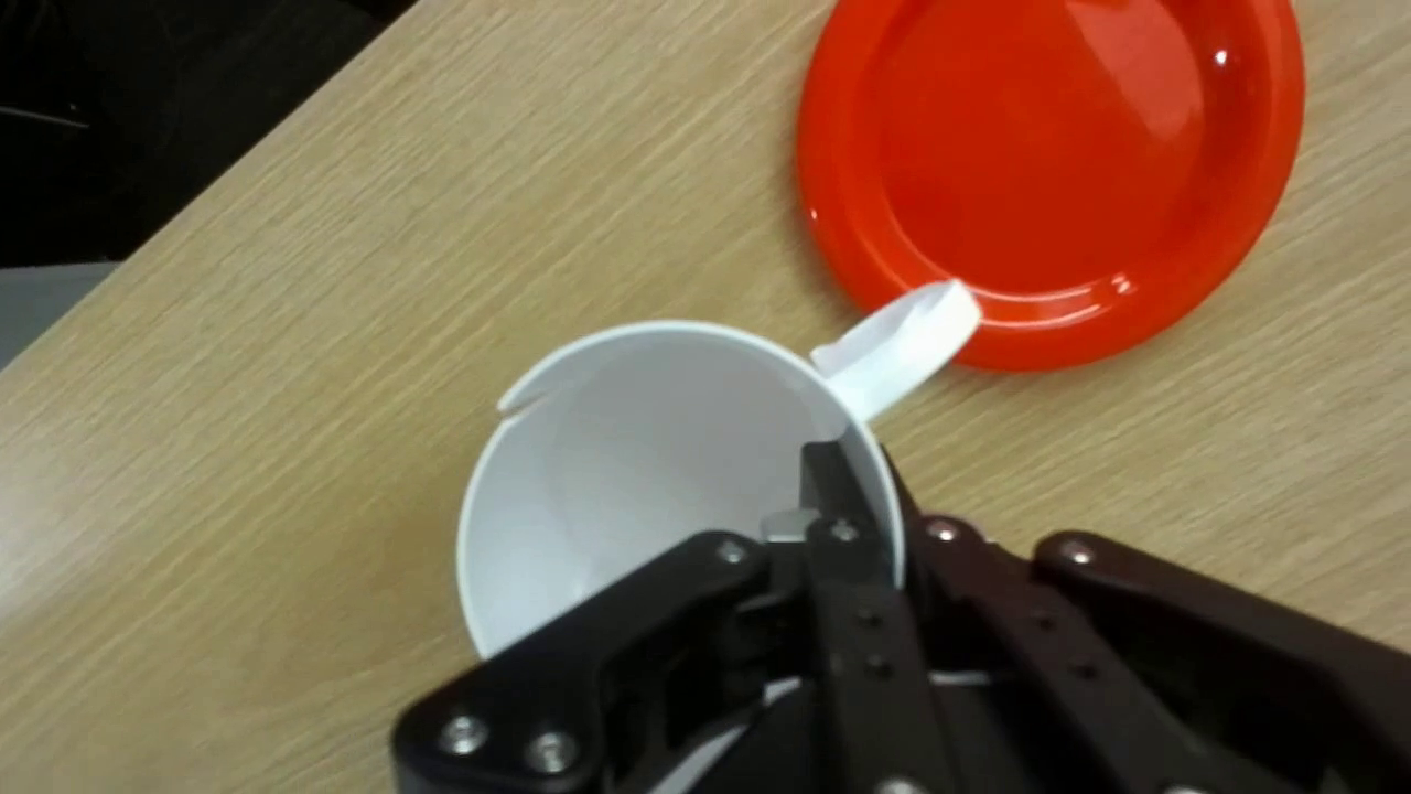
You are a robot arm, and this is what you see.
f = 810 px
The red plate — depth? around 0.24 m
